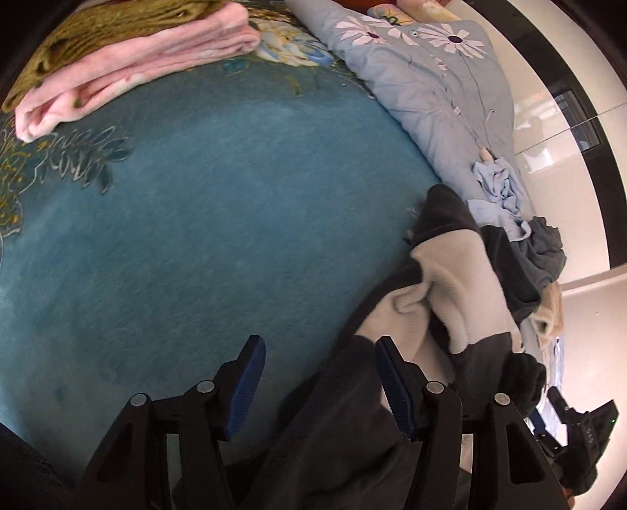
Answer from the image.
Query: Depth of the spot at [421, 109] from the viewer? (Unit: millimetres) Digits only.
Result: 289
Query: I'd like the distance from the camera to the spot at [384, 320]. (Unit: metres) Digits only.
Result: 0.183
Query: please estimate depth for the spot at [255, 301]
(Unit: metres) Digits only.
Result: 0.161
